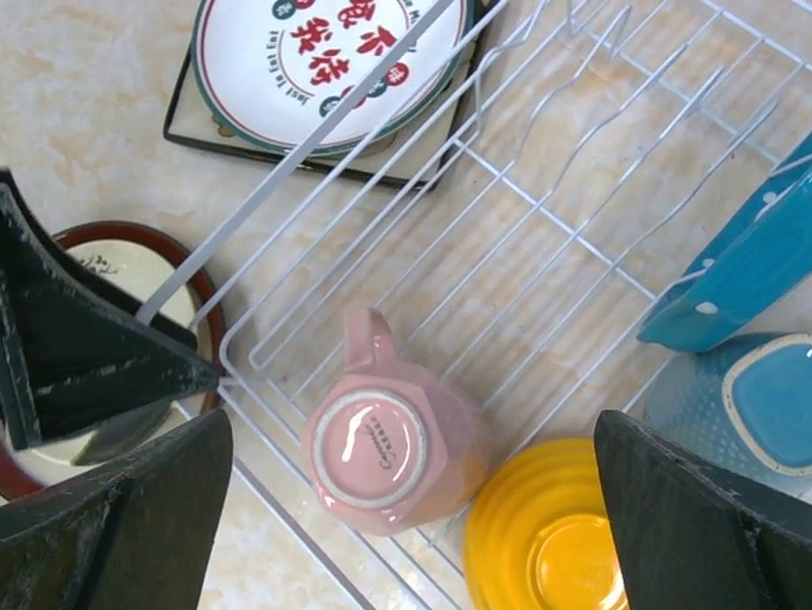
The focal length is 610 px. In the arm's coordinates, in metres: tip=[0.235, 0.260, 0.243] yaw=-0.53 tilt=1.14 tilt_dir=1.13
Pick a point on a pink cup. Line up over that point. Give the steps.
Pink cup: pixel (397, 455)
Going straight down, the gripper lands at: (473, 462)
Offset right in the picture: about -0.027 m
Offset up in the picture: about 0.000 m
Picture right, in the arm's axes = (cos(yaw), sin(yaw)) = (cos(-0.53), sin(-0.53)) = (0.863, -0.506)
Picture up, in the arm's axes = (-sin(yaw), cos(yaw)) = (0.506, 0.863)
Move = offset right * picture right + offset up * picture up = -0.027 * (0.863, -0.506) + 0.000 * (0.506, 0.863) = (-0.023, 0.014) m
New position = tip + move = (0.235, 0.260) + (-0.023, 0.014) = (0.212, 0.274) m
Length of the move = sqrt((-0.023)^2 + 0.014^2) = 0.027 m
Already lined up (within 0.02 m)? 0.027 >= 0.02, so no
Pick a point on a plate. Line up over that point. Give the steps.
Plate: pixel (283, 52)
Going straight down, the gripper lands at: (473, 462)
Offset right in the picture: about -0.137 m
Offset up in the picture: about 0.292 m
Picture right, in the arm's axes = (cos(yaw), sin(yaw)) = (cos(-0.53), sin(-0.53)) = (0.863, -0.506)
Picture up, in the arm's axes = (-sin(yaw), cos(yaw)) = (0.506, 0.863)
Move = offset right * picture right + offset up * picture up = -0.137 * (0.863, -0.506) + 0.292 * (0.506, 0.863) = (0.030, 0.321) m
New position = tip + move = (0.235, 0.260) + (0.030, 0.321) = (0.265, 0.581) m
Length of the move = sqrt(0.030^2 + 0.321^2) = 0.322 m
Already lined up (within 0.02 m)? 0.322 >= 0.02, so no
